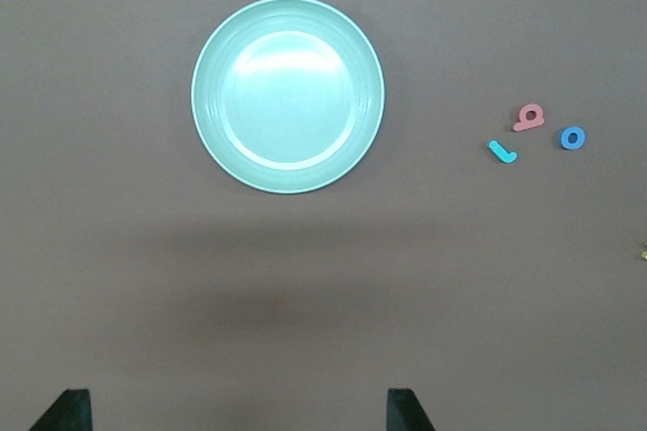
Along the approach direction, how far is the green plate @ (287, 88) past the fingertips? 38.0 cm.
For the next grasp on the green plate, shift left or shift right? Right.
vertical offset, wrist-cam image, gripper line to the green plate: 15.9 cm up.
